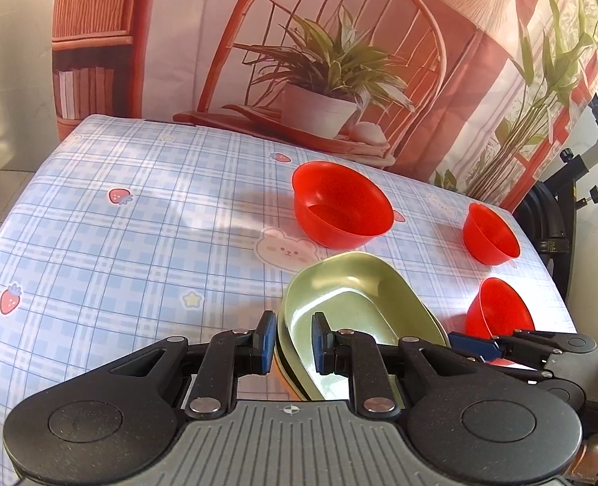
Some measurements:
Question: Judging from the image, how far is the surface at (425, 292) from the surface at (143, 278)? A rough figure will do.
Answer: They're about 30 centimetres apart.

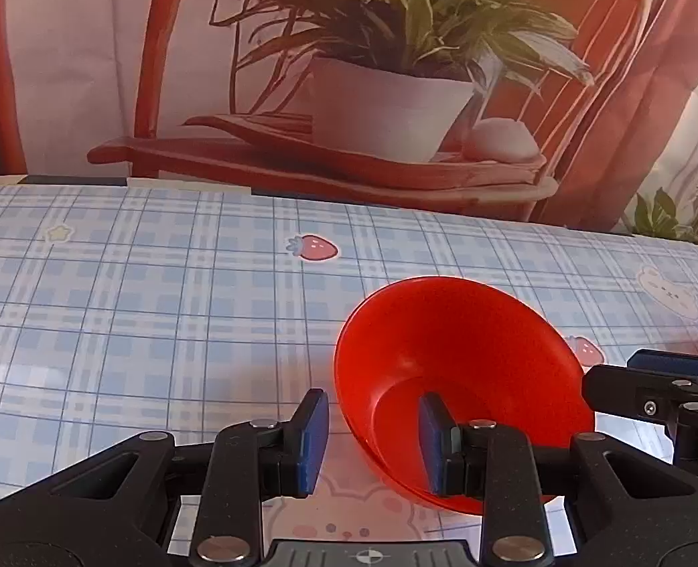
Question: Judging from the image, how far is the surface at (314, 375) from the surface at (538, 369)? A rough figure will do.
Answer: They're about 11 centimetres apart.

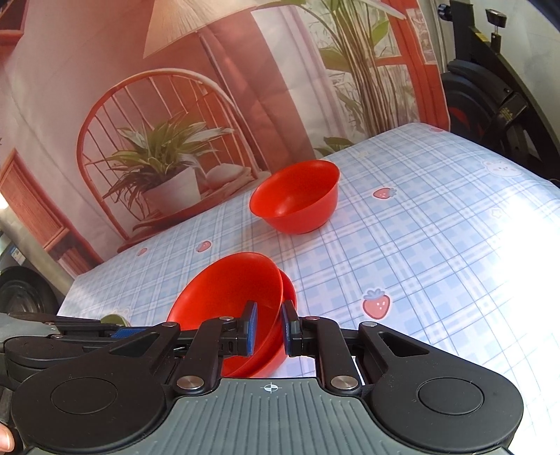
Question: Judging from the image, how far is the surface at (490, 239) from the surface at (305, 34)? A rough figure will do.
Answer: They're about 49 centimetres apart.

